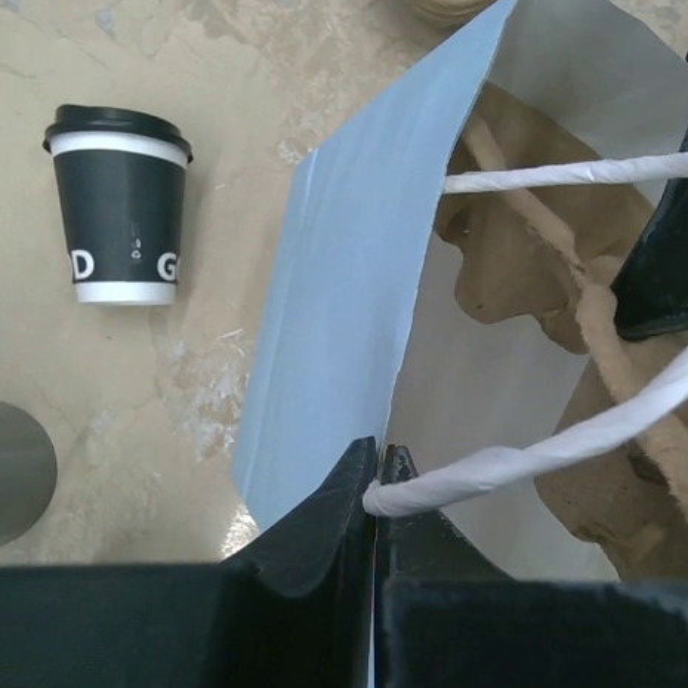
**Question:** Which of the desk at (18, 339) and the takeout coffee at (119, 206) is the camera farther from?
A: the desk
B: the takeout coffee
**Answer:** A: the desk

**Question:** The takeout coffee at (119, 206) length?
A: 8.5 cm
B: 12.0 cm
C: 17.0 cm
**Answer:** B: 12.0 cm

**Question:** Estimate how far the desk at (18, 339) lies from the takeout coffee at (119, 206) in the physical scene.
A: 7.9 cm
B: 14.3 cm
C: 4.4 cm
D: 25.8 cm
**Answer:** B: 14.3 cm

